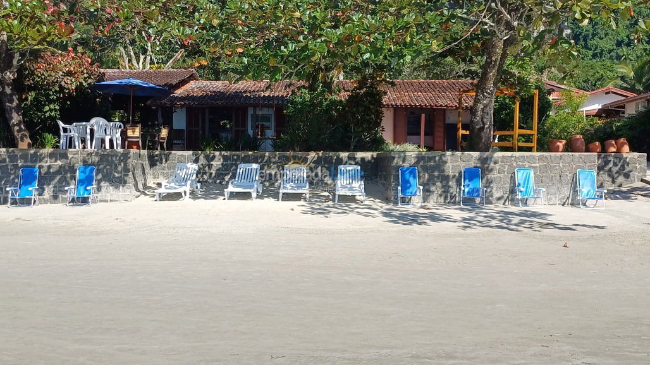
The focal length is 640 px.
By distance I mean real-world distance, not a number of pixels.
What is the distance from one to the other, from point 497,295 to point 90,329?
173 inches

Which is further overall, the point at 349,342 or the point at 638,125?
the point at 638,125

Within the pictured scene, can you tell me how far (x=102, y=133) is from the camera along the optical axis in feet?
56.7

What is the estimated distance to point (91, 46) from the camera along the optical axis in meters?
34.0

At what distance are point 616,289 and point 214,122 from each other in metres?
21.0

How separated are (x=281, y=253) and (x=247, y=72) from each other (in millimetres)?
6040

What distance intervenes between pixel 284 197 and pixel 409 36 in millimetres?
5363

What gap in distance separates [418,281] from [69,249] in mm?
5528

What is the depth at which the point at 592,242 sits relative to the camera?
10944mm

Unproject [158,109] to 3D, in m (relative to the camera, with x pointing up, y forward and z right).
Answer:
(2.96, 25.64, -6.75)

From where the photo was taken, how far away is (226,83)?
2735cm

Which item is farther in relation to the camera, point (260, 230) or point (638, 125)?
point (638, 125)

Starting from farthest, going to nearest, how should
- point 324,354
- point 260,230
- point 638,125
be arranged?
point 638,125
point 260,230
point 324,354

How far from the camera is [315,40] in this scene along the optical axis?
1276cm

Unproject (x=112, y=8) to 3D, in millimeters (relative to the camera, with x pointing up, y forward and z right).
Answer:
(3851, 13933, -4704)

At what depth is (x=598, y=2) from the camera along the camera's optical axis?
33.3ft

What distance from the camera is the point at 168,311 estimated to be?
651 centimetres

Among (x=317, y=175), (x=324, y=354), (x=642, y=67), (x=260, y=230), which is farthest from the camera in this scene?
(x=642, y=67)

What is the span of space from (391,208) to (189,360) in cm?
965

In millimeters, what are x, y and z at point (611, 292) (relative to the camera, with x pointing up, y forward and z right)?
(-1286, 7536, 3343)

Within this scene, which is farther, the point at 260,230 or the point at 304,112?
the point at 304,112

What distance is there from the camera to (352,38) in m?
12.2

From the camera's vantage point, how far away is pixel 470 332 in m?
5.96
